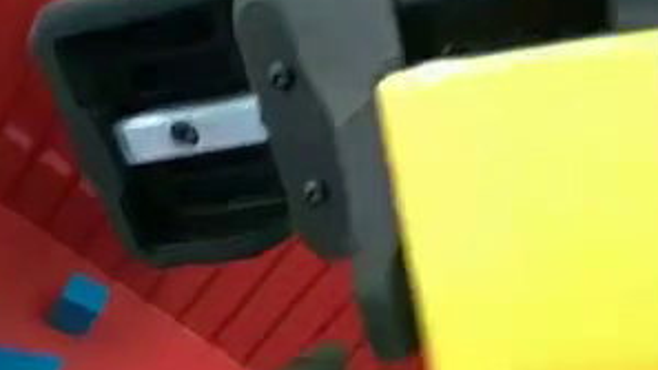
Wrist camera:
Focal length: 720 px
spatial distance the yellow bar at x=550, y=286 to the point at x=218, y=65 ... 109 mm
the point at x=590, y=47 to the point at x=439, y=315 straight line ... 33 mm
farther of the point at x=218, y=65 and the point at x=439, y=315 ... The point at x=218, y=65
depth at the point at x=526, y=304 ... 76 mm
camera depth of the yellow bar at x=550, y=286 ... 75 mm
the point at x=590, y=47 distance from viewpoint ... 73 mm
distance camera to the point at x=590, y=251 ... 73 mm
